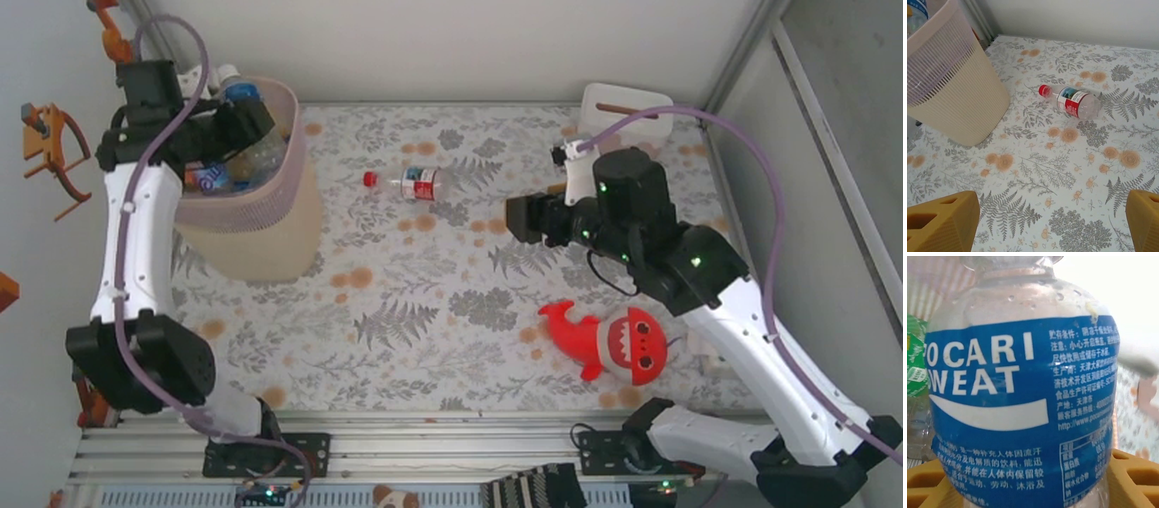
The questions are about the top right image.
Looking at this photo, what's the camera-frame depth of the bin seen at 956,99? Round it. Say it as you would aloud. Forty-four centimetres.
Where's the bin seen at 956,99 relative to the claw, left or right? Left.
